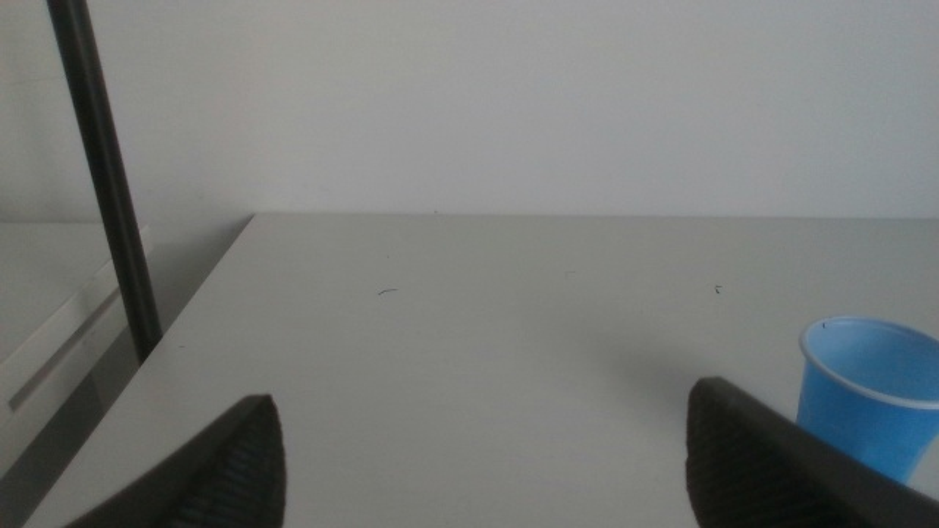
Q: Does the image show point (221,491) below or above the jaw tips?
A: below
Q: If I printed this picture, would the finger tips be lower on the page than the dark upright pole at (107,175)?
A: yes
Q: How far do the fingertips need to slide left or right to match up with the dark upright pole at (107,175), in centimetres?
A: 22.1 centimeters left
